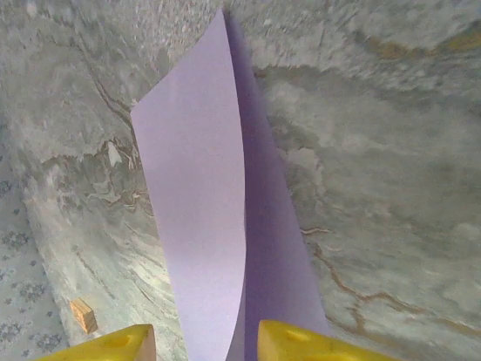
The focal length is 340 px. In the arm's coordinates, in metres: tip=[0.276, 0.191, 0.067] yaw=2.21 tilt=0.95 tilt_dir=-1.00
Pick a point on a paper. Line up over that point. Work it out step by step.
Paper: at (240, 269)
Going straight down, the gripper lands at: (326, 273)
Gap right in the picture ~ -0.044 m
Gap up in the picture ~ -0.019 m
Picture right, in the arm's axes = (cos(yaw), sin(yaw)) = (cos(2.21), sin(2.21)) = (-0.597, 0.803)
Picture up, in the arm's axes = (-sin(yaw), cos(yaw)) = (-0.803, -0.597)
Move = gap right * picture right + gap up * picture up = -0.044 * (-0.597, 0.803) + (-0.019) * (-0.803, -0.597) = (0.042, -0.024) m
Goal = tip + move = (0.276, 0.191) + (0.042, -0.024) = (0.318, 0.167) m
Distance to move = sqrt(0.042**2 + (-0.024)**2) = 0.048 m
Lined up to begin with (within 0.02 m)? 0.048 >= 0.02, so no
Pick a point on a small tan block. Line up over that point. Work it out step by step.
Small tan block: at (83, 313)
Going straight down, the gripper lands at: (326, 273)
Gap right in the picture ~ -0.323 m
Gap up in the picture ~ -0.216 m
Picture right, in the arm's axes = (cos(yaw), sin(yaw)) = (cos(2.21), sin(2.21)) = (-0.597, 0.803)
Picture up, in the arm's axes = (-sin(yaw), cos(yaw)) = (-0.803, -0.597)
Move = gap right * picture right + gap up * picture up = -0.323 * (-0.597, 0.803) + (-0.216) * (-0.803, -0.597) = (0.366, -0.130) m
Goal = tip + move = (0.276, 0.191) + (0.366, -0.130) = (0.642, 0.061) m
Distance to move = sqrt(0.366**2 + (-0.130)**2) = 0.388 m
Lined up to begin with (within 0.02 m)? 0.388 >= 0.02, so no
